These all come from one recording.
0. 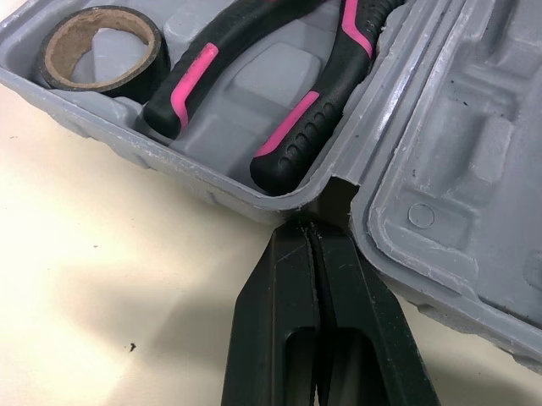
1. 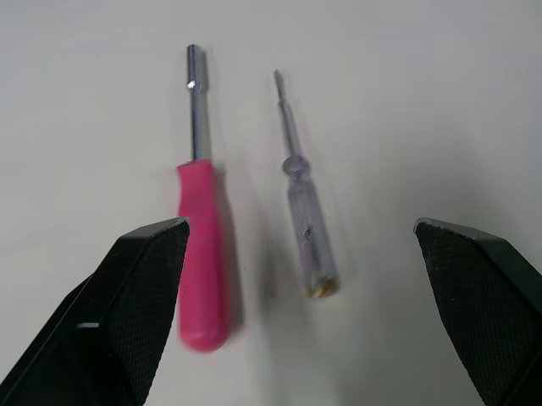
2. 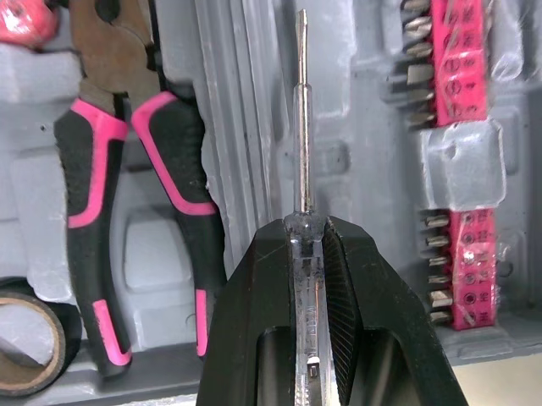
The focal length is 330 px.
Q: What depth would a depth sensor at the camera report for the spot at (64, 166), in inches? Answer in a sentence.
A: The distance between the lens and the spot at (64, 166) is 4.5 inches.
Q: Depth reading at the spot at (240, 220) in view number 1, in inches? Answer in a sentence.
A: In camera coordinates, the spot at (240, 220) in view number 1 has a depth of 6.6 inches.
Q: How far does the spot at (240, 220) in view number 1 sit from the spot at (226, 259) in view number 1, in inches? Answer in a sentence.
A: The spot at (226, 259) in view number 1 and the spot at (240, 220) in view number 1 sit about 0.8 inches from each other.
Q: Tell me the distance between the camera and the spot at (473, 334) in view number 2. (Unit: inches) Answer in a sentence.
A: The range from the camera to the spot at (473, 334) in view number 2 is 5.0 inches.
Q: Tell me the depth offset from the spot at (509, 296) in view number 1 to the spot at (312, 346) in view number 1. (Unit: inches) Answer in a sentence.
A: The depth gap between the spot at (509, 296) in view number 1 and the farther spot at (312, 346) in view number 1 is 3.1 inches.
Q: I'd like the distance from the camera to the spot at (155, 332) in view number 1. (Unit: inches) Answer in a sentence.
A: The distance from the camera to the spot at (155, 332) in view number 1 is 2.9 inches.
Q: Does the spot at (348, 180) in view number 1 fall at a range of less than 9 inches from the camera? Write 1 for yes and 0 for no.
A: 1
